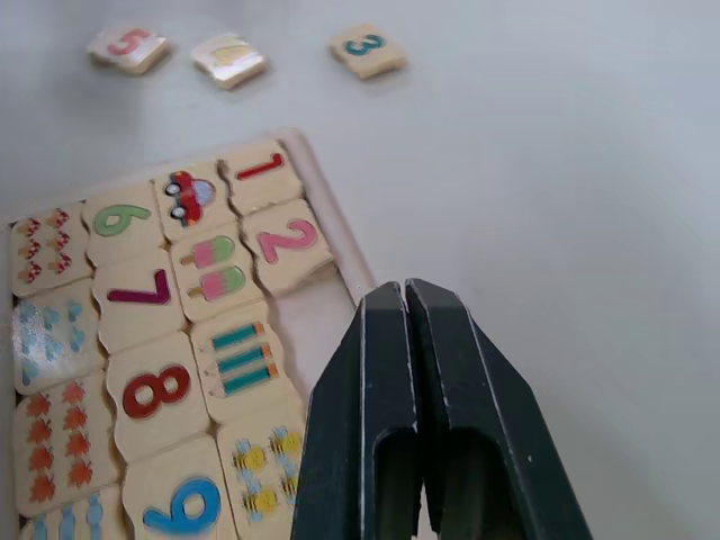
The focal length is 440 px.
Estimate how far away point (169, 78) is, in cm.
22.1
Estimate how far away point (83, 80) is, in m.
0.220
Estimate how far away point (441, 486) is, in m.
0.064
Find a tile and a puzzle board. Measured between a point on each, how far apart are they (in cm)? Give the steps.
Tile: pixel (173, 489), depth ≈ 12.6 cm
Puzzle board: pixel (171, 334), depth ≈ 14.9 cm
Difference in the image plane ≈ 4.2 cm
Depth difference = 14.9 - 12.6 = 2.3 cm
Straight-line distance = sqrt(difference in the image plane^2 + depth difference^2) = sqrt(4.2^2 + 2.3^2) = 4.8 cm
